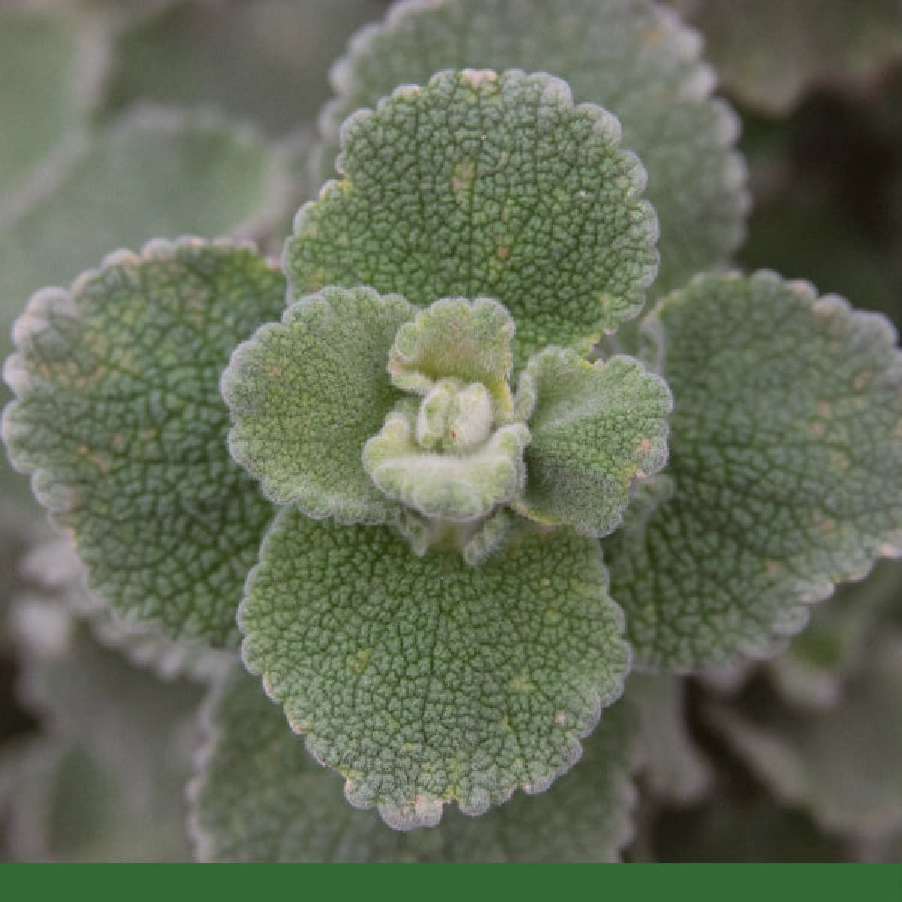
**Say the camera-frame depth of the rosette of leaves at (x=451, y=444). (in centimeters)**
Approximately 15.4 cm

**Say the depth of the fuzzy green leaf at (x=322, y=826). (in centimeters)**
Approximately 17.9 cm

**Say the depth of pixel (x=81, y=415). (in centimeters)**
Approximately 16.5 cm

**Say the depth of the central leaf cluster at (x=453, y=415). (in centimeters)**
Approximately 15.4 cm

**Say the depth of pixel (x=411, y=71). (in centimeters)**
Approximately 17.8 cm

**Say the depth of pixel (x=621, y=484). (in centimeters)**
Approximately 15.1 cm

